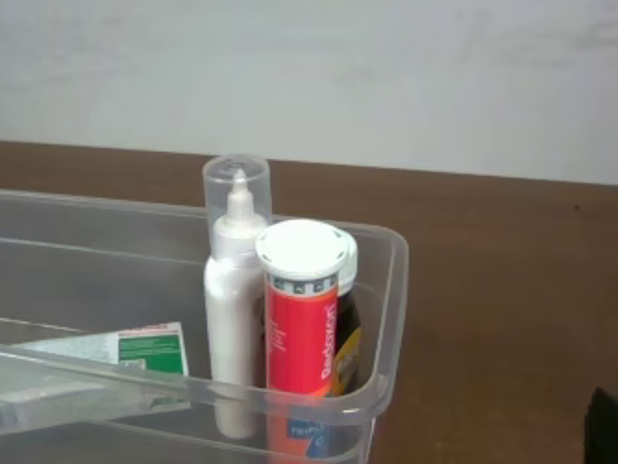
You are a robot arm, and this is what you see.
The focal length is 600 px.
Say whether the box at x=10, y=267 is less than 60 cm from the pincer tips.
Yep.
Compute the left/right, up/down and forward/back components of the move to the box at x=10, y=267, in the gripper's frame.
15.9 cm to the left, 12.2 cm down, 27.0 cm forward.
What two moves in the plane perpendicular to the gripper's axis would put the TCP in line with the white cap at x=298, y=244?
1.7 cm to the right, 3.0 cm down.
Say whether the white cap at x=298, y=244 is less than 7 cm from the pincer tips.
Nope.
